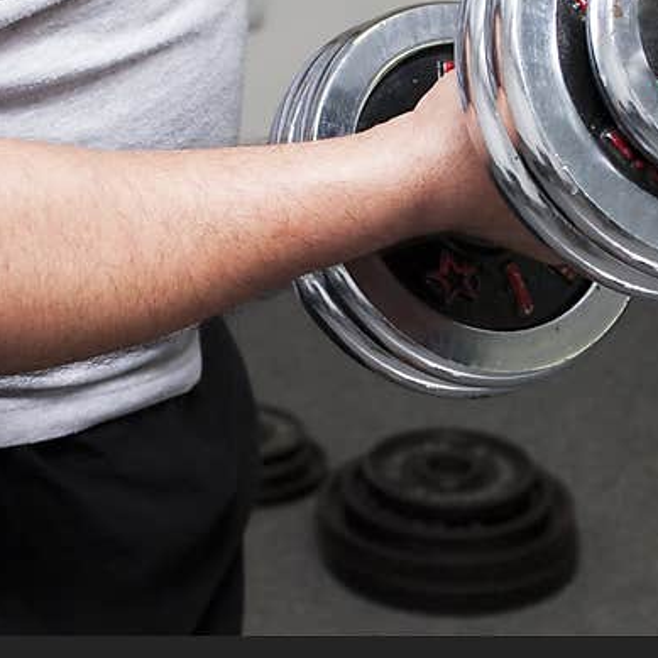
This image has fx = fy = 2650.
longest dimension the black barbell plate in background at column 450, row 574
In m, please.
Answer:
0.23 m
